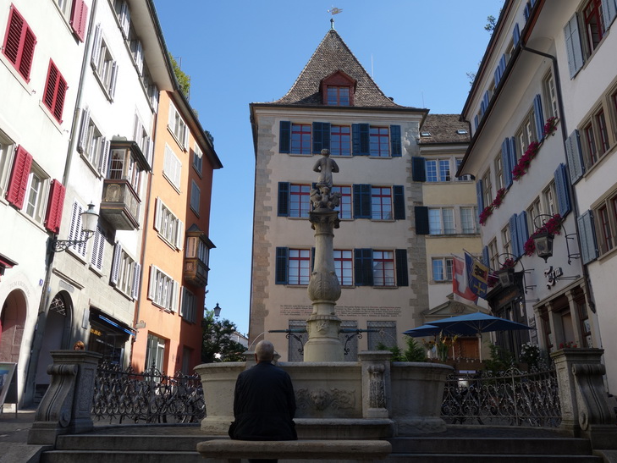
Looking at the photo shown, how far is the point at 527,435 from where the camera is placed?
27.5ft

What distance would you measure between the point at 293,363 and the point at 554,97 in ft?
46.9

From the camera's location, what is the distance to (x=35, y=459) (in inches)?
302

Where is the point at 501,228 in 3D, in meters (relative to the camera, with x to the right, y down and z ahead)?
(7.85, -0.14, 24.05)

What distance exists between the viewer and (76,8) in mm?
18763

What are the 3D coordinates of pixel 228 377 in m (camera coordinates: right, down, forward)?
(-1.22, 2.22, 9.09)

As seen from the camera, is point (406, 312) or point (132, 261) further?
point (406, 312)

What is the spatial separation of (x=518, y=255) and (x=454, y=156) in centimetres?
1241

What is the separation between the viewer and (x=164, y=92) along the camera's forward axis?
2972 centimetres

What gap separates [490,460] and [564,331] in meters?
12.1

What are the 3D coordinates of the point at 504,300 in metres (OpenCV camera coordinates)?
(7.67, 2.68, 23.11)

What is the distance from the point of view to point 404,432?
862cm

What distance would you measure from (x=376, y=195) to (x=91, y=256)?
16534 mm

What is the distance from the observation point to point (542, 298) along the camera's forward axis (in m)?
19.2

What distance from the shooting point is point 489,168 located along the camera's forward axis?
2632 centimetres

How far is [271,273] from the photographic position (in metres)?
30.0

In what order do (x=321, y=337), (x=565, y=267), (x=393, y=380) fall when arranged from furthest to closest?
(x=565, y=267) > (x=321, y=337) > (x=393, y=380)

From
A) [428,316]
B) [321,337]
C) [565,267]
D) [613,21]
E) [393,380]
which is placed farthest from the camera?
[428,316]

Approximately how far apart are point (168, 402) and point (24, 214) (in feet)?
22.9

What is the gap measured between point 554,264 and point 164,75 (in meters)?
19.3

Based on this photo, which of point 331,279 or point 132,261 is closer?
point 331,279

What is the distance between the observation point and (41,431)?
8147 millimetres

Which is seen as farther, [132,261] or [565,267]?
[132,261]
